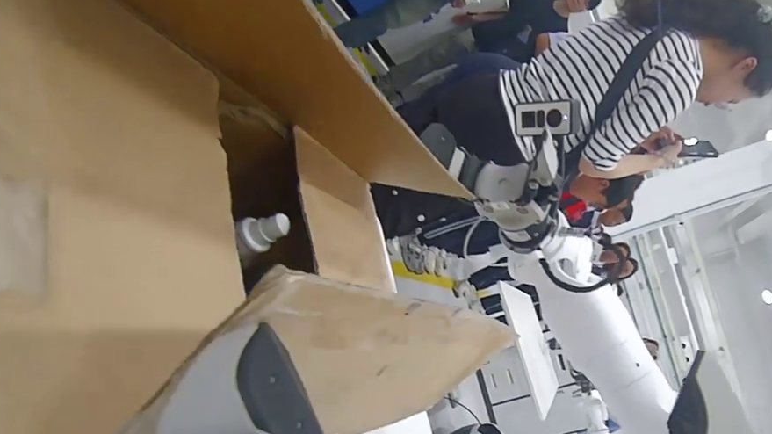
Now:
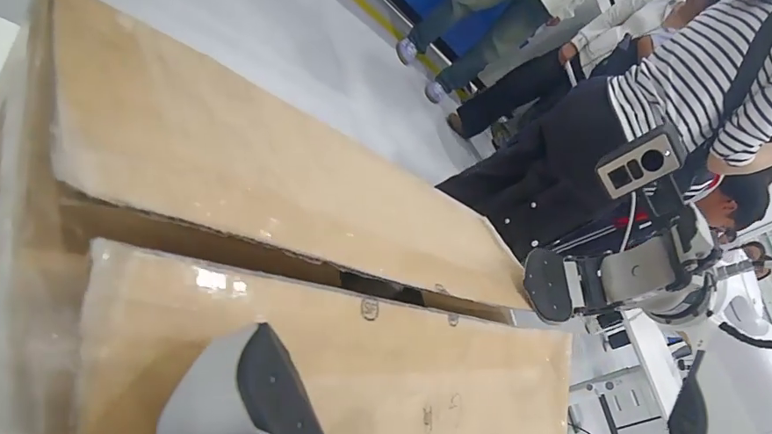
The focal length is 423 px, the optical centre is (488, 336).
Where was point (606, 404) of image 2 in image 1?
[483, 380]
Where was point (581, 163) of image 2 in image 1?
[470, 148]
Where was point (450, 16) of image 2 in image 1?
out of view
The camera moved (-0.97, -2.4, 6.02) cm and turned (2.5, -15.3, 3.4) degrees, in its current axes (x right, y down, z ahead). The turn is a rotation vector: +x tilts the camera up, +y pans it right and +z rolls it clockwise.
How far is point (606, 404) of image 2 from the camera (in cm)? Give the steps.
Match in image 1: (483, 380)
Lens distortion: small
Corrected for the turn = (483, 380) rotated by (-2.5, 15.3, -3.4) degrees = (602, 397)
Disparity in y = 397 - 404 = -7 px, too small to triangulate
Estimated depth ~ 306.2 cm
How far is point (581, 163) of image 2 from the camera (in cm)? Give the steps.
Match in image 1: (470, 148)
Lens distortion: small
Corrected for the turn = (470, 148) rotated by (-2.5, 15.3, -3.4) degrees = (573, 164)
Disparity in x = 573 - 581 = -8 px, too small to triangulate
Estimated depth ~ 93.8 cm
